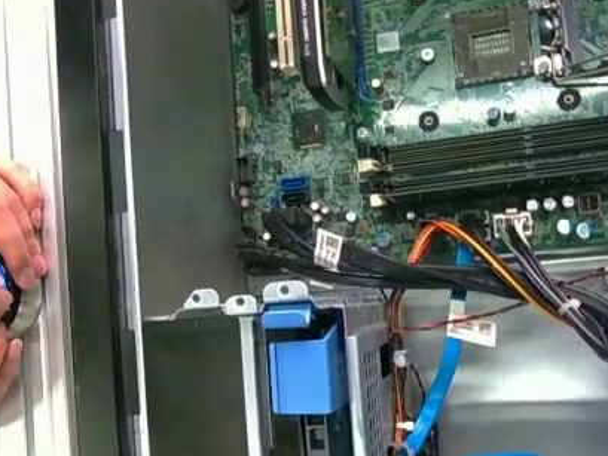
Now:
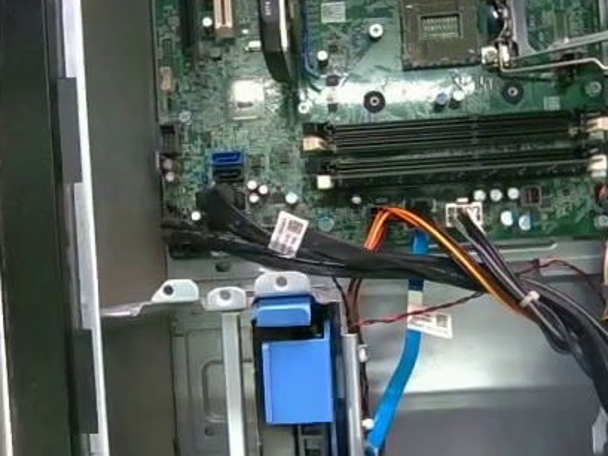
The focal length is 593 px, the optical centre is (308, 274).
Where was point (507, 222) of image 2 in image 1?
[564, 230]
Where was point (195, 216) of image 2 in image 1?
[266, 236]
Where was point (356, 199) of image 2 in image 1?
[410, 215]
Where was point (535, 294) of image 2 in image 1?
[576, 302]
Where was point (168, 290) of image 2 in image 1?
[196, 298]
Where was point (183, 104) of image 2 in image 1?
[257, 138]
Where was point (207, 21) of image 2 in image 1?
[274, 63]
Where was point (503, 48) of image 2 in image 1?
[556, 57]
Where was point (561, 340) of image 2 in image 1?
[602, 348]
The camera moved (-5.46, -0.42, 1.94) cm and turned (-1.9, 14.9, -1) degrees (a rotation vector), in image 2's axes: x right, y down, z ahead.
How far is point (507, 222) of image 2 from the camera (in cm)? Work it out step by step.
Match in image 1: (564, 230)
Lens distortion: small
With the camera's turn undone = (564, 230) rotated by (1.9, -14.9, 1) degrees = (397, 217)
Disparity in x = 397 - 507 = -110 px
Pixels from centre = 397 - 308 = 89 px
Depth = (focal length * move right - pixels from centre * move ahead) / disparity = (593 * (-5.46) - 89 * 1.94) / (-110) = (-3237.78 - 172.66) / (-110) = -3410.44 / (-110) = 31.0 cm
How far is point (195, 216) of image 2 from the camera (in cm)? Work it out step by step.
Match in image 1: (266, 236)
Lens distortion: small
With the camera's turn undone = (266, 236) rotated by (1.9, -14.9, 1) degrees = (105, 211)
Disparity in x = 105 - 195 = -90 px
Pixels from centre = 105 - 308 = -203 px
Depth = (focal length * move right - pixels from centre * move ahead) / disparity = (593 * (-5.46) - (-203) * 1.94) / (-90) = (-3237.78 - (-393.82)) / (-90) = -2843.96 / (-90) = 31.6 cm
